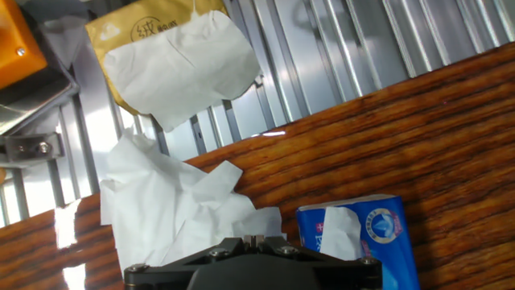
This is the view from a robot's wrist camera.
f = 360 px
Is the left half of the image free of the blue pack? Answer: yes
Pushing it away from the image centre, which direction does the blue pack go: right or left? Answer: right
